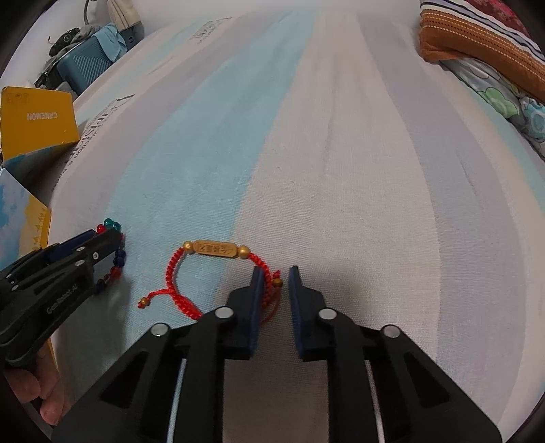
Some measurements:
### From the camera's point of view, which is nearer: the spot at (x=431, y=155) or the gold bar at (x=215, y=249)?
gold bar at (x=215, y=249)

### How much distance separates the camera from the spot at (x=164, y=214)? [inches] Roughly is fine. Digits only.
6

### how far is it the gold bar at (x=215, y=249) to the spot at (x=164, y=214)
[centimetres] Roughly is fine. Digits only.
6

